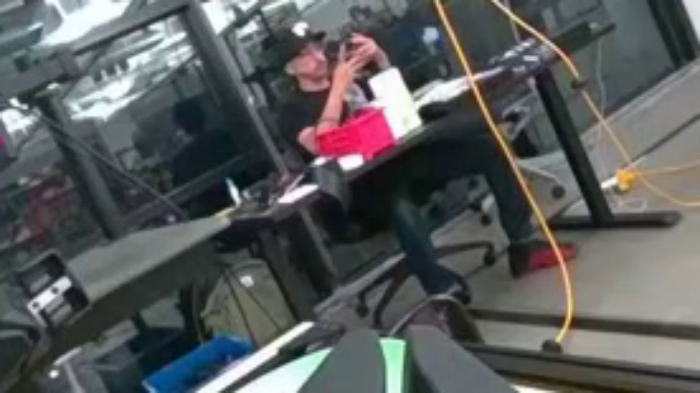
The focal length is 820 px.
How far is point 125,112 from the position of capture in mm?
3437

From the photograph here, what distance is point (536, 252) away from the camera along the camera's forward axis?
3.317 metres

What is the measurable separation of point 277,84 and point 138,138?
738 millimetres

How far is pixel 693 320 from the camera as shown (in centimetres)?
236.7

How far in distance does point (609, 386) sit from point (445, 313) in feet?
0.802

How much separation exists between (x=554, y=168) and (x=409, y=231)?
1.097m

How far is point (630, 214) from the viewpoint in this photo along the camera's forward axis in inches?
129.62

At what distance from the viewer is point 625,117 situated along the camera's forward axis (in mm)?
4578

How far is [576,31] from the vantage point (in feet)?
9.639

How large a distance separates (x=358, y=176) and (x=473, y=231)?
118.3 centimetres

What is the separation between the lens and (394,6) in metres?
3.957

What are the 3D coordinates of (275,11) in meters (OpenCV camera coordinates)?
(-0.345, -0.837, 3.728)

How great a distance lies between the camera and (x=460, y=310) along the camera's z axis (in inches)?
30.11

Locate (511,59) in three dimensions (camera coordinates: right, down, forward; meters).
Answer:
(0.543, -0.465, 2.845)

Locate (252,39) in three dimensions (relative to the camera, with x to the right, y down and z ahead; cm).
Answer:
(-44.1, -69.8, 365.6)

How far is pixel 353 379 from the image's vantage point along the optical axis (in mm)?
86

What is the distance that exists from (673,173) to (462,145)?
3.829ft

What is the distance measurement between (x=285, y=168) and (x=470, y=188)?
3.577 feet

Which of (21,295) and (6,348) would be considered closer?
(6,348)
